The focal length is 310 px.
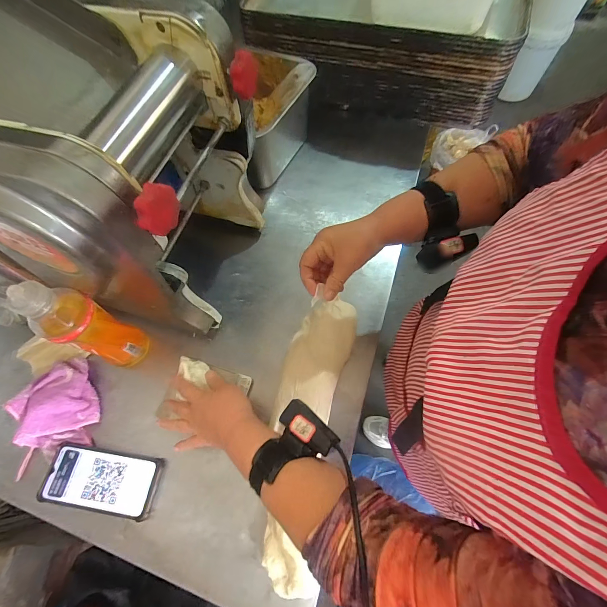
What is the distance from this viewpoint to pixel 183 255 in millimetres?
632

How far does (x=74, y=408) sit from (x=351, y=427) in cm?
43.3

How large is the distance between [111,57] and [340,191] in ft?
1.458

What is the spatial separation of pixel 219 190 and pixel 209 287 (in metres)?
0.178

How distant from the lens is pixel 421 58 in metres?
0.653

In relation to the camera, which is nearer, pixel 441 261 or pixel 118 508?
pixel 441 261

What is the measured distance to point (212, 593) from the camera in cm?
40.2

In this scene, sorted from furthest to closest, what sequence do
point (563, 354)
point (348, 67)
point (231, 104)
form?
point (348, 67) > point (231, 104) > point (563, 354)

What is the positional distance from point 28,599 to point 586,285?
0.991m

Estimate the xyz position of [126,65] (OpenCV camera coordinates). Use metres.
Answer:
(-0.215, -0.289, 0.373)

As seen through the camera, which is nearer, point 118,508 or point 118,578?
point 118,508

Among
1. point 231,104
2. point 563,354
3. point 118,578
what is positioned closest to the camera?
point 563,354

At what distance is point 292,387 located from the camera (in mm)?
440

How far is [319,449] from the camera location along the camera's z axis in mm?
333

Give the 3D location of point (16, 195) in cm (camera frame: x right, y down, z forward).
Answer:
(-23.1, -8.7, 24.7)

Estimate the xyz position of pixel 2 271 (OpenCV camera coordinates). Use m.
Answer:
(-0.429, -0.045, 0.438)

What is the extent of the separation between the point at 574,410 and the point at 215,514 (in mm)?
454

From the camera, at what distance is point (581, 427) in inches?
6.65

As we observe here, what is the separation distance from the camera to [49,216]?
260mm

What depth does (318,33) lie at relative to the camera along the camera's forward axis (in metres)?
0.660

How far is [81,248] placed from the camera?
0.284 m

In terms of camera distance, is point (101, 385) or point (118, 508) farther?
point (101, 385)

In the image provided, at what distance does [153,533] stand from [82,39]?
63.4cm
